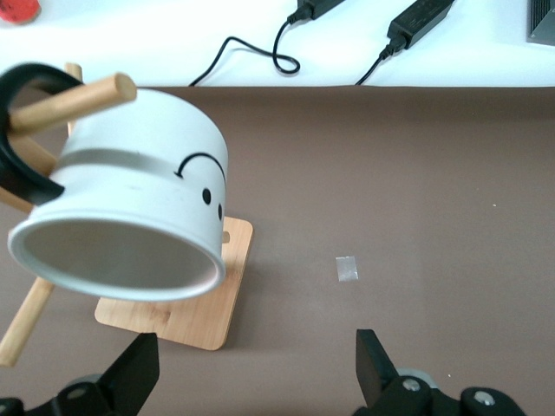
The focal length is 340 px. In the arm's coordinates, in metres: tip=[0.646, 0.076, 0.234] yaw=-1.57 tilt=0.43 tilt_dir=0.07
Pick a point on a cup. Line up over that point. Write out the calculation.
Cup: pixel (147, 249)
Going straight down, the gripper lands at: (280, 335)
Offset right in the picture ~ -0.064 m
Offset up in the picture ~ 0.048 m
Picture right, in the arm's axes = (cos(yaw), sin(yaw)) = (cos(-1.57), sin(-1.57)) = (0.001, -1.000)
Picture up, in the arm's axes = (-sin(yaw), cos(yaw)) = (1.000, 0.001)
Move = offset right * picture right + offset up * picture up = -0.064 * (0.001, -1.000) + 0.048 * (1.000, 0.001) = (0.048, 0.064) m
New position = tip + move = (0.646, 0.076) + (0.048, 0.064) = (0.694, 0.140) m
Distance to move = sqrt(0.048**2 + 0.064**2) = 0.080 m
Lined up before the move (within 0.02 m)? 0.080 >= 0.02, so no
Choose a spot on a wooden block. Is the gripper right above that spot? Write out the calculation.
Wooden block: pixel (197, 322)
Going straight down, the gripper lands at: (280, 335)
Offset right in the picture ~ -0.096 m
Offset up in the picture ~ 0.015 m
Picture right, in the arm's axes = (cos(yaw), sin(yaw)) = (cos(-1.57), sin(-1.57)) = (0.001, -1.000)
Picture up, in the arm's axes = (-sin(yaw), cos(yaw)) = (1.000, 0.001)
Move = offset right * picture right + offset up * picture up = -0.096 * (0.001, -1.000) + 0.015 * (1.000, 0.001) = (0.015, 0.096) m
New position = tip + move = (0.646, 0.076) + (0.015, 0.096) = (0.661, 0.172) m
Distance to move = sqrt(0.015**2 + 0.096**2) = 0.097 m
Lined up (within 0.02 m)? 0.097 >= 0.02, so no
